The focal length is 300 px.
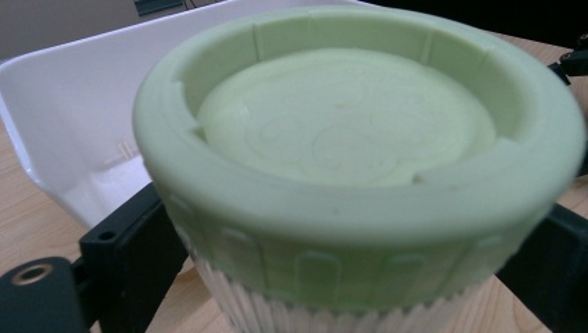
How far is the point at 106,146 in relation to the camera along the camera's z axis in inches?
8.96

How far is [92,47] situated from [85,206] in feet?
0.377

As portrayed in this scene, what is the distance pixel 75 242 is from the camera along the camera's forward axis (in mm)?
189

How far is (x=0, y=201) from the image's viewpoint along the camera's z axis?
0.705 ft

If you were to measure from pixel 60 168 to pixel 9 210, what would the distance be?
0.089 meters

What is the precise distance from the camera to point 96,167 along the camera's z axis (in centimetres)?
22.6

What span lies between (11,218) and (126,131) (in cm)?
9.3

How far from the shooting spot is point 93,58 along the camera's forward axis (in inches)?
7.89

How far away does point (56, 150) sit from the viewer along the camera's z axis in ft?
0.613

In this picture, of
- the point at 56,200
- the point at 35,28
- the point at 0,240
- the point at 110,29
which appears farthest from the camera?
the point at 110,29

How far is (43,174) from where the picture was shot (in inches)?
4.45

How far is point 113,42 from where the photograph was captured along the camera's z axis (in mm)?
204

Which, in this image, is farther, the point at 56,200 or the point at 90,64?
the point at 90,64

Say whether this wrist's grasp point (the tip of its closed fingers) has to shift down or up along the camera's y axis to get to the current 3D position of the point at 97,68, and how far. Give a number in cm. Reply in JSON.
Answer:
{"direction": "up", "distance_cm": 7.5}

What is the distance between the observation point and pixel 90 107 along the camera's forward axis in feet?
0.692

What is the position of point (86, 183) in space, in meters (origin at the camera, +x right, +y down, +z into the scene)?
(-0.147, 0.012, 0.211)

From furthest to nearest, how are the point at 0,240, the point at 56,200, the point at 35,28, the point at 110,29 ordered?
the point at 110,29, the point at 35,28, the point at 0,240, the point at 56,200

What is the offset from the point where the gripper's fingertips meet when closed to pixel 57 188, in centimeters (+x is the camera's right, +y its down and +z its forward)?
(-10.3, 0.1, 0.4)

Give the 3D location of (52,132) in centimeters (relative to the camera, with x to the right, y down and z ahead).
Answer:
(-15.5, -2.2, 19.0)

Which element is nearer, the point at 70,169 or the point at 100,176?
the point at 70,169

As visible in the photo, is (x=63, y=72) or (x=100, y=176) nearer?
(x=63, y=72)

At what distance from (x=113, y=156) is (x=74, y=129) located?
0.033m

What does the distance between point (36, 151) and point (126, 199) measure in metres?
0.086

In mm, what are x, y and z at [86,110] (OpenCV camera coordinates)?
(-146, -40, 210)

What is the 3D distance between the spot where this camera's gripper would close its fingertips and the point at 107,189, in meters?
0.180

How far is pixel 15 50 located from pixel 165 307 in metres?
1.437
